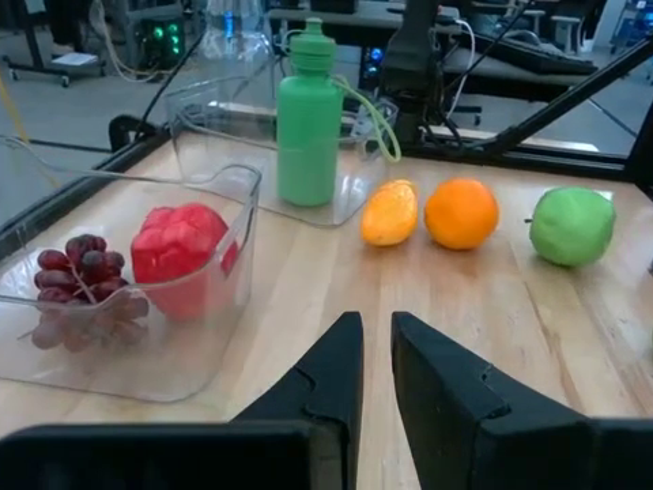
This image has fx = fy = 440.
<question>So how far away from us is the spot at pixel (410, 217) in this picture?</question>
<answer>44 cm, roughly.</answer>
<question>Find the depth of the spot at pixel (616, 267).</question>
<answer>Estimated at 45 cm.</answer>
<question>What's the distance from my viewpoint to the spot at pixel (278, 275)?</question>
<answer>Roughly 41 cm.</answer>
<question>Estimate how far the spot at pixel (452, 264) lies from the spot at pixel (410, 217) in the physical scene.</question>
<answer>~6 cm</answer>
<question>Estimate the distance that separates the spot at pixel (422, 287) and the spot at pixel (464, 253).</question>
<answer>Around 8 cm.</answer>
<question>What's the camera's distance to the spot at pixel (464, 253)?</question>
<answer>The camera is 46 cm from the spot at pixel (464, 253).</answer>
